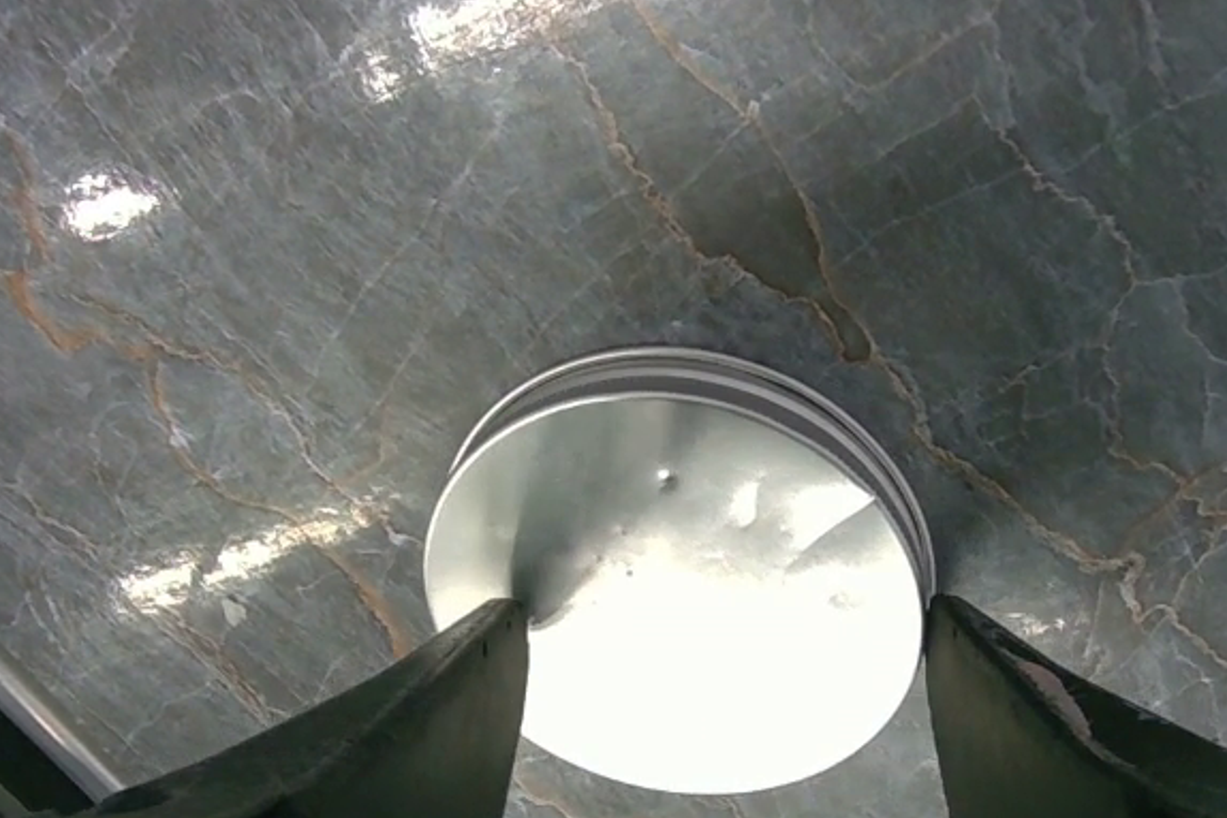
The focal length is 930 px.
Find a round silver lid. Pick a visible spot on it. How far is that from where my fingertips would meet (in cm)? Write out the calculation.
Where the fingertips would meet: at (720, 622), depth ≈ 14.9 cm
Round silver lid: at (676, 502), depth ≈ 13.4 cm
Ahead = object depth - fingertip depth = 13.4 - 14.9 = -1.5 cm
Right of the fingertips ≈ -0.6 cm
Down from the fingertips ≈ -1.9 cm
Distance = sqrt(ahead^2 + right^2 + down^2) = sqrt((-1.5)^2 + (-0.6)^2 + (-1.9)^2) = 2.5 cm
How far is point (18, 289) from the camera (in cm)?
14.6
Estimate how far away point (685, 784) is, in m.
0.165
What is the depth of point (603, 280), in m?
0.133
